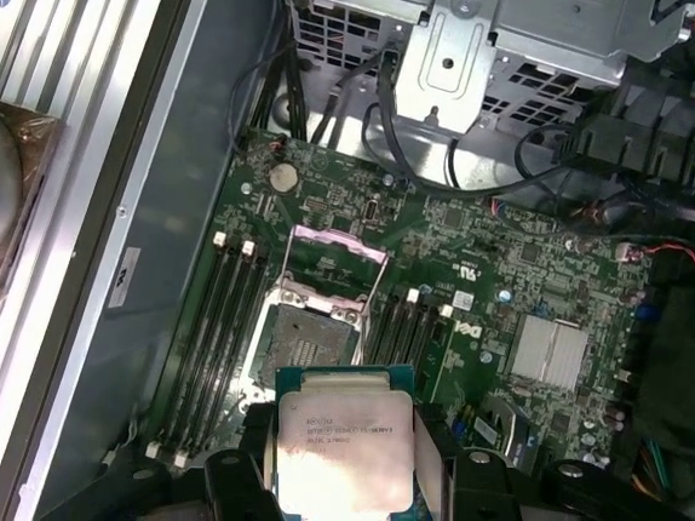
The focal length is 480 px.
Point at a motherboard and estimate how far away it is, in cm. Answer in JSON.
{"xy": [333, 265], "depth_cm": 33.8}
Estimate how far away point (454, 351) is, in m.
0.33
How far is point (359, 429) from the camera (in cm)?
14.8
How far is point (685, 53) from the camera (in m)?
0.25
